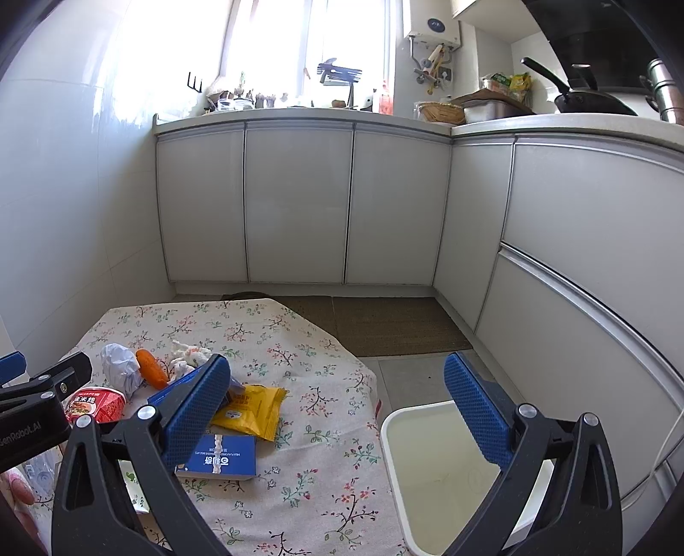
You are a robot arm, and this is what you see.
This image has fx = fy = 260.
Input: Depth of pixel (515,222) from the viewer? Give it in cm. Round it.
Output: About 58 centimeters
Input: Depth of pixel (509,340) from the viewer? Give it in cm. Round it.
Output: About 60 centimeters
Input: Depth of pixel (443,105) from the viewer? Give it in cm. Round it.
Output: About 84 centimeters
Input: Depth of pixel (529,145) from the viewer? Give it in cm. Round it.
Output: About 47 centimeters
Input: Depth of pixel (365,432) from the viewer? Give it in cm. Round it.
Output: About 29 centimeters
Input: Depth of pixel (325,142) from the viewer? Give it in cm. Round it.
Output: About 86 centimeters
